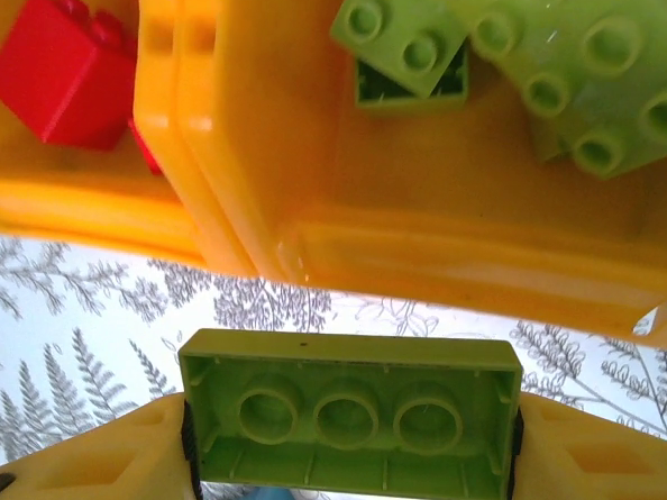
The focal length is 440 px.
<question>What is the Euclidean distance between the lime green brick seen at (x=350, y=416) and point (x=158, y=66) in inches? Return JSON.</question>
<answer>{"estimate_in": 3.1}</answer>
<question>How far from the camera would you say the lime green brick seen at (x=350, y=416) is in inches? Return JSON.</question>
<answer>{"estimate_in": 3.5}</answer>
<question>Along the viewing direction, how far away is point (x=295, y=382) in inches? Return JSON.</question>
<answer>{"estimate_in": 3.5}</answer>
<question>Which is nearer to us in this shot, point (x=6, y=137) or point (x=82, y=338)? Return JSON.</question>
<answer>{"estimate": "point (x=6, y=137)"}</answer>
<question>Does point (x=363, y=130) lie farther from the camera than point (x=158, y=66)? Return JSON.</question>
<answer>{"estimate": true}</answer>
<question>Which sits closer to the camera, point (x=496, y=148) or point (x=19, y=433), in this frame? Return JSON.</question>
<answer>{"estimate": "point (x=496, y=148)"}</answer>
